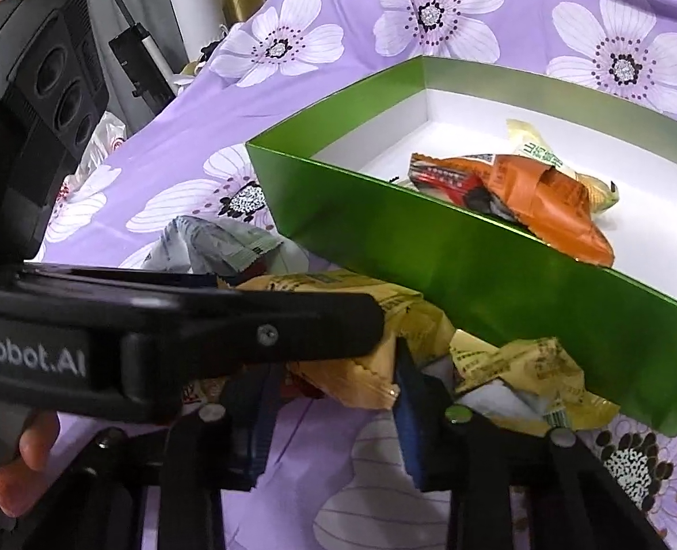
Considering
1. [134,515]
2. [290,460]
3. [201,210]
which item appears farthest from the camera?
[201,210]

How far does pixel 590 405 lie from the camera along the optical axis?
0.110 metres

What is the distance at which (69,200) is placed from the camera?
35.0 centimetres

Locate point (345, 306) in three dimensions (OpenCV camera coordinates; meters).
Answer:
(0.002, 0.009, 0.097)

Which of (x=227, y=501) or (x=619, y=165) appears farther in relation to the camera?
(x=619, y=165)

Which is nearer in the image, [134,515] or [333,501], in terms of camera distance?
[134,515]

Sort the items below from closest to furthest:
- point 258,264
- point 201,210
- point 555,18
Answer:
point 258,264, point 201,210, point 555,18

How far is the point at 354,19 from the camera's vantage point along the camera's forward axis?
47.6cm

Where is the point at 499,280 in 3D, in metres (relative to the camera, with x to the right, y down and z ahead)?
(0.060, 0.002, 0.123)

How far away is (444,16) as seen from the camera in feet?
1.324

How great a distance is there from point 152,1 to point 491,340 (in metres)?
1.681

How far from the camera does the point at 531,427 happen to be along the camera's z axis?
0.096 m

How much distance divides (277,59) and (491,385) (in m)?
0.635

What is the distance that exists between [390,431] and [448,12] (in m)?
0.537

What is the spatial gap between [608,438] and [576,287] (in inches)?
3.06

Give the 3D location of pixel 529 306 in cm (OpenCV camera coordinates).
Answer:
(7.2, 1.3, 12.0)

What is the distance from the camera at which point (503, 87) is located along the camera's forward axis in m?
0.239

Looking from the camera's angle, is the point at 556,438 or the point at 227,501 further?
the point at 227,501

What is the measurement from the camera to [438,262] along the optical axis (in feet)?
0.467

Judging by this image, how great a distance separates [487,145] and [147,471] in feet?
1.029

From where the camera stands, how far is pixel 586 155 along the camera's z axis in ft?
0.730

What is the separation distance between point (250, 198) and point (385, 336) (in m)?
0.205

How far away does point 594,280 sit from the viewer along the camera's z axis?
9.0 centimetres
